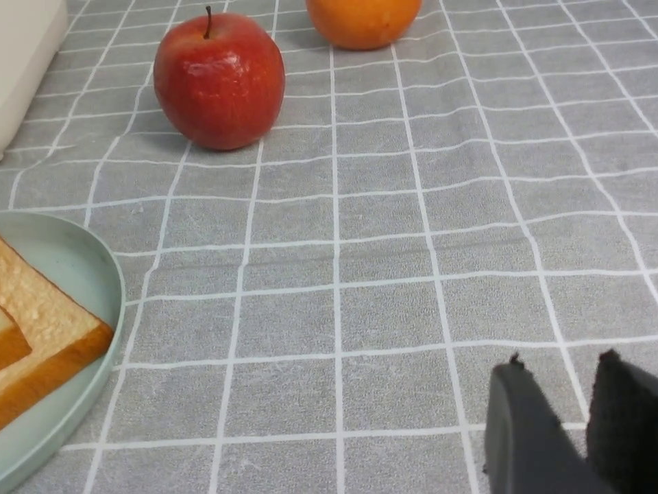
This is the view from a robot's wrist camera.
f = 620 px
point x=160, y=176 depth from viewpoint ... 15 in.
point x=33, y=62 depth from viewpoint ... 18 in.
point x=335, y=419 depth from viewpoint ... 10 in.
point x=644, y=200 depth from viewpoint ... 13 in.
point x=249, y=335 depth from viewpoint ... 11 in.
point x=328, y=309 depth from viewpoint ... 12 in.
